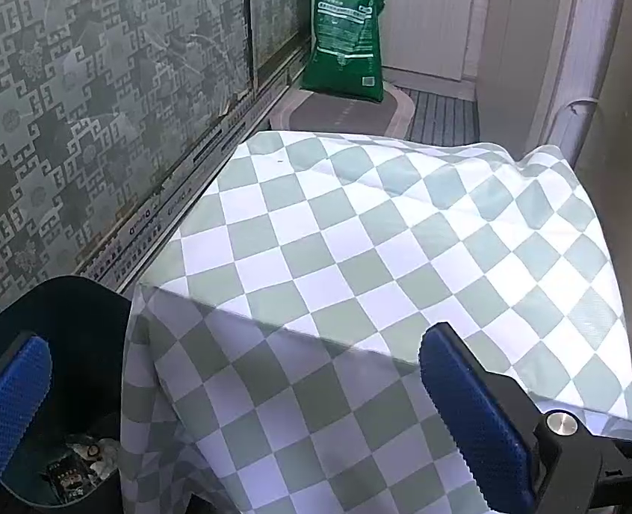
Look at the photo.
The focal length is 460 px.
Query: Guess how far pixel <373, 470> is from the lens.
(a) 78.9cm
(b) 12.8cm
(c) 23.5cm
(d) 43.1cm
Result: (c) 23.5cm
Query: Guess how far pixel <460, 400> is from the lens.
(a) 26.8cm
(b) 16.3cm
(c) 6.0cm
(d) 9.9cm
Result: (d) 9.9cm
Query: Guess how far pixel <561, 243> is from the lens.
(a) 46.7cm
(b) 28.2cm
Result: (b) 28.2cm
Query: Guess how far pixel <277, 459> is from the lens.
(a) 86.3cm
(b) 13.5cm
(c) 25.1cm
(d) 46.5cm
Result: (c) 25.1cm
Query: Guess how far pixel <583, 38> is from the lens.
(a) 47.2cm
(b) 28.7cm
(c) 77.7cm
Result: (a) 47.2cm
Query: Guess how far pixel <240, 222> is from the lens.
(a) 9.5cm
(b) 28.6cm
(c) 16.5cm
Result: (b) 28.6cm
